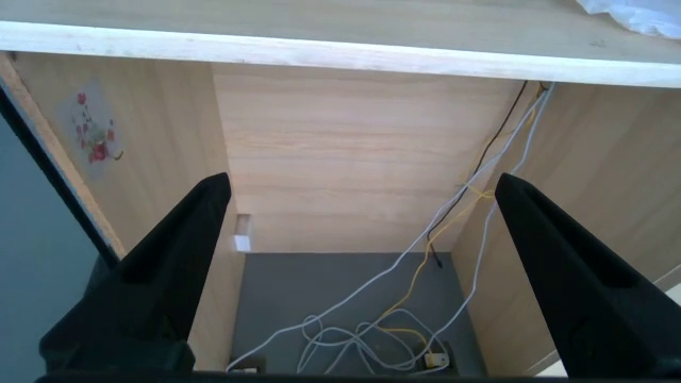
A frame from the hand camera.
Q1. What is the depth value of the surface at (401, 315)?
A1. ~107.5 cm.

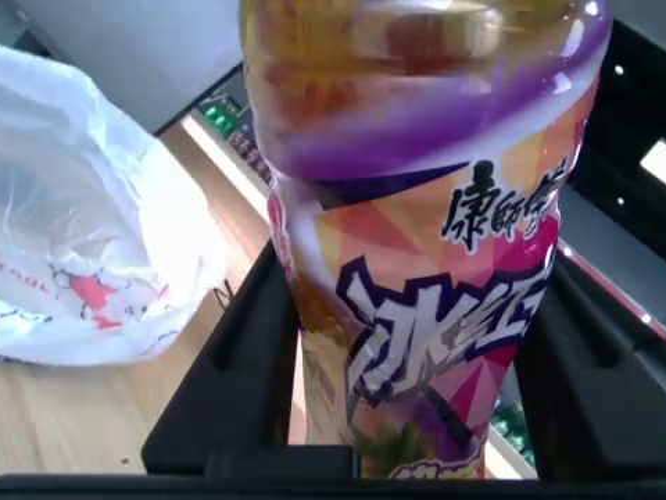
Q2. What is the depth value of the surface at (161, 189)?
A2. ~48.7 cm.

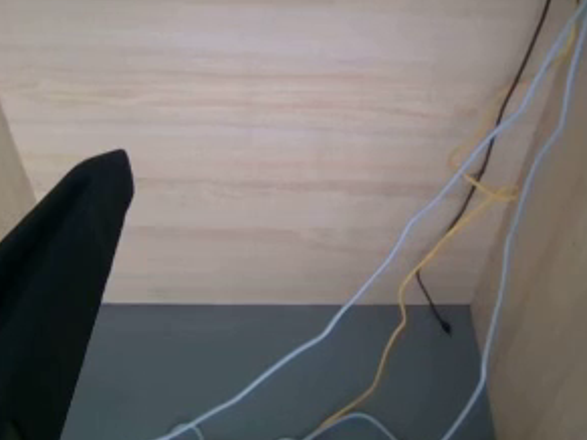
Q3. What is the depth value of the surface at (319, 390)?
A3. ~109.5 cm.

